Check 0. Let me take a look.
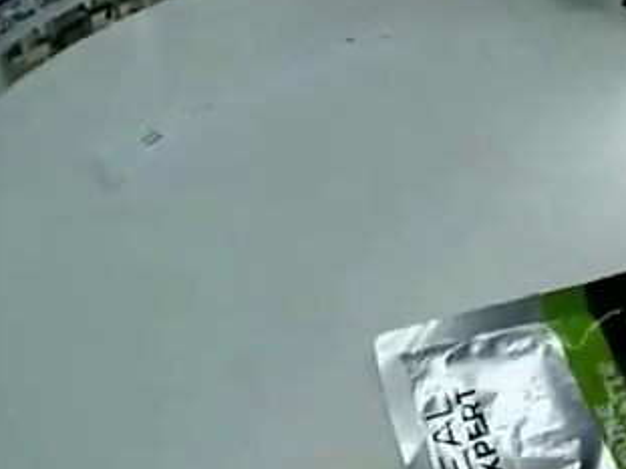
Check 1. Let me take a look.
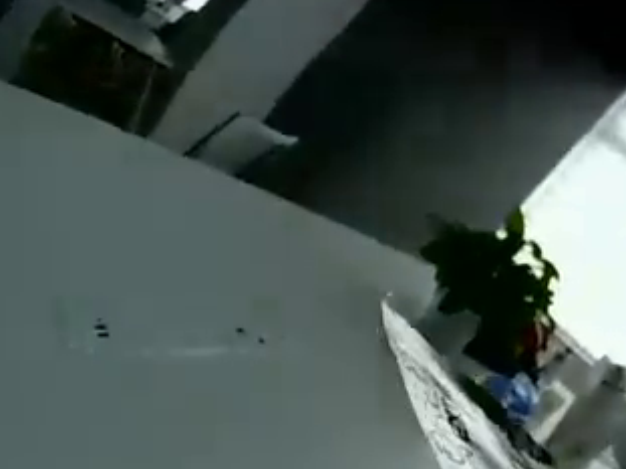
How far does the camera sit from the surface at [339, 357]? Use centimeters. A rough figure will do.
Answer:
63
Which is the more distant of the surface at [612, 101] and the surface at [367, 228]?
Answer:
surface at [367, 228]
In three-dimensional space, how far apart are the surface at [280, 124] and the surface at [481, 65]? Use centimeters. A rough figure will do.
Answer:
160
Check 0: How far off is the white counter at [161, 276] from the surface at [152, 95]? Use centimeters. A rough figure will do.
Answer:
22
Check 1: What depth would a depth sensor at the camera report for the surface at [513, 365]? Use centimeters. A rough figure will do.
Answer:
101
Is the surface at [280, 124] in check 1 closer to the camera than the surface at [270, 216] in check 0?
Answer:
no
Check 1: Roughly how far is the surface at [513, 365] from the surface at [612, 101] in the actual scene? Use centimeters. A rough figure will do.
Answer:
197
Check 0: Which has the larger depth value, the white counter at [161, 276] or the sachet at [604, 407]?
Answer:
white counter
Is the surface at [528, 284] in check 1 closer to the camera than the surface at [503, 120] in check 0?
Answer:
no
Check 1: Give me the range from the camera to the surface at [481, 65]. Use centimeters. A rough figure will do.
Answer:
255
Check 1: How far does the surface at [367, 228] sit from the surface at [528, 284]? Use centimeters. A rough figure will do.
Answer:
187
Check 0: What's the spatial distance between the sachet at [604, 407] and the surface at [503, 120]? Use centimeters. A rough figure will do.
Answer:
20
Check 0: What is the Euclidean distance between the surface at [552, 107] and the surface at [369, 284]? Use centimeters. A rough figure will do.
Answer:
21
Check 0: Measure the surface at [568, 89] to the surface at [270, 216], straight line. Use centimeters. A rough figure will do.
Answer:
26
